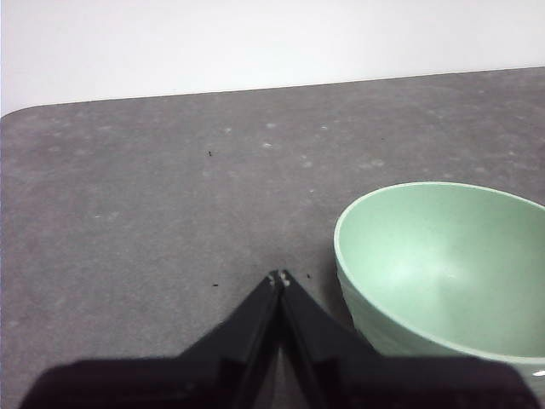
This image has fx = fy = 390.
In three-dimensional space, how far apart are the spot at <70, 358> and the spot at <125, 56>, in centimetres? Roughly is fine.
60
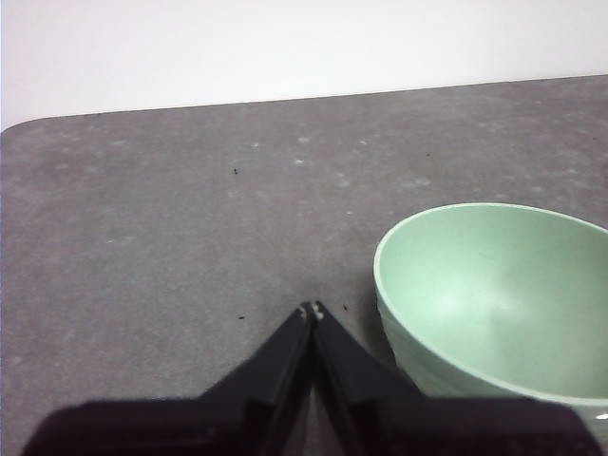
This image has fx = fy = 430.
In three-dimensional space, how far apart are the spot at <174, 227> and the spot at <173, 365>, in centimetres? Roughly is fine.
17
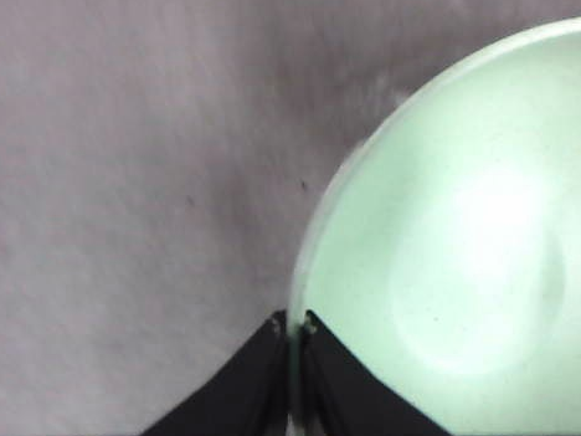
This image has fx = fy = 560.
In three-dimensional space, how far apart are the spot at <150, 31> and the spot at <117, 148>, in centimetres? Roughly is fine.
8
